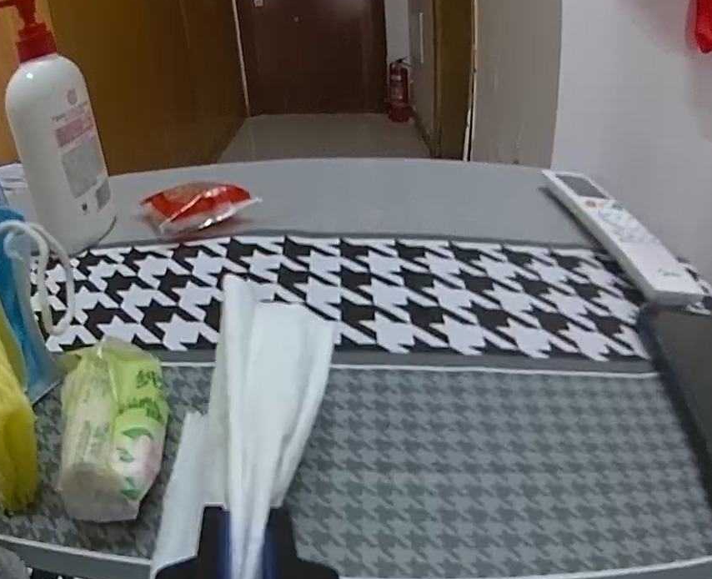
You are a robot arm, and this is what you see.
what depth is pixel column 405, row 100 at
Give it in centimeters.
348.1 centimeters
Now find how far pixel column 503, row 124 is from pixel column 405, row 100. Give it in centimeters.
204.7 centimeters
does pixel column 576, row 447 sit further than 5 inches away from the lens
Yes
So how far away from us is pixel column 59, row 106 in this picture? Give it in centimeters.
28.7 centimeters
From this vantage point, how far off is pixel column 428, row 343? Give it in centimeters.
24.9 centimeters
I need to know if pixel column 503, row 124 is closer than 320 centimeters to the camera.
Yes
